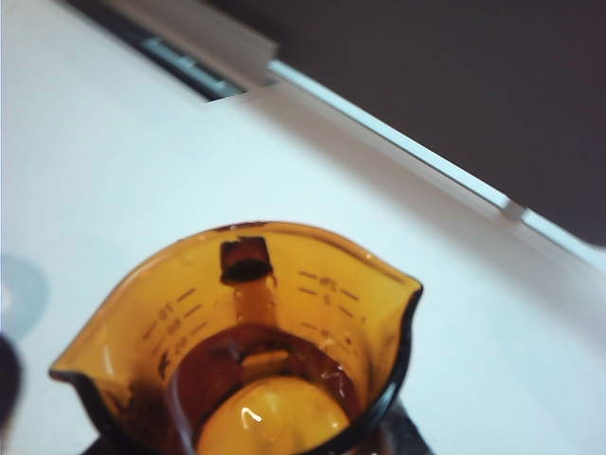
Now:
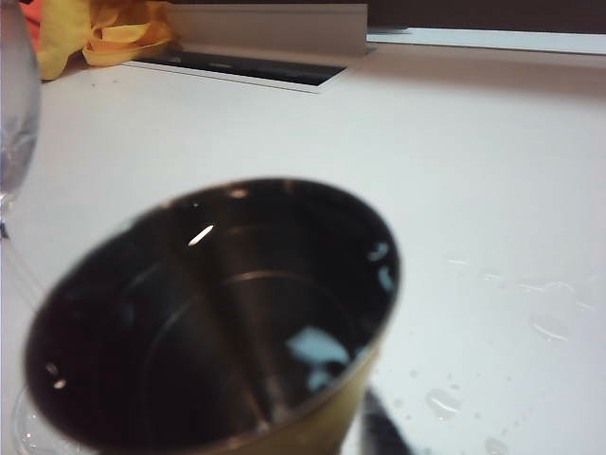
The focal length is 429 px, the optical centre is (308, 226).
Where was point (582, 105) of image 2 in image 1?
[391, 210]
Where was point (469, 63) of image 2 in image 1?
[339, 132]
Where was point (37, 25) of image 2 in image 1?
out of view
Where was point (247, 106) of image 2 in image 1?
[133, 95]
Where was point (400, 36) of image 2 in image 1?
[298, 79]
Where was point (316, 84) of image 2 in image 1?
[210, 99]
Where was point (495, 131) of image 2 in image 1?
[319, 209]
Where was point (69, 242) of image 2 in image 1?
out of view
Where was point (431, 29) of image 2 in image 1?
[323, 88]
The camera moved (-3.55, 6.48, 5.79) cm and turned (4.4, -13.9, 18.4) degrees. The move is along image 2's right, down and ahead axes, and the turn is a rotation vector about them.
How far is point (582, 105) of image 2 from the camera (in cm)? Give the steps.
In image 1: (391, 210)
Lens distortion: small
Without the rotation = (391, 210) rotated by (-4.4, 13.9, -18.4) degrees = (500, 198)
Parallax in y = 198 − 105 = 93 px
Pixels from centre = 198 − 226 = -28 px
Depth = (focal length × move down − pixels from centre × move ahead) ÷ parallax = (429 × 6.48 − (-28) × 5.79) ÷ 93 = (2779.92 − (-162.12)) ÷ 93 = 2942.04 ÷ 93 = 31.6 cm
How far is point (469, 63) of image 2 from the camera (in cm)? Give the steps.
In image 1: (339, 132)
Lens distortion: small
Without the rotation = (339, 132) rotated by (-4.4, 13.9, -18.4) degrees = (417, 141)
Parallax in y = 141 − 63 = 78 px
Pixels from centre = 141 − 226 = -85 px
Depth = (focal length × move down − pixels from centre × move ahead) ÷ parallax = (429 × 6.48 − (-85) × 5.79) ÷ 78 = (2779.92 − (-492.15)) ÷ 78 = 3272.07 ÷ 78 = 41.9 cm
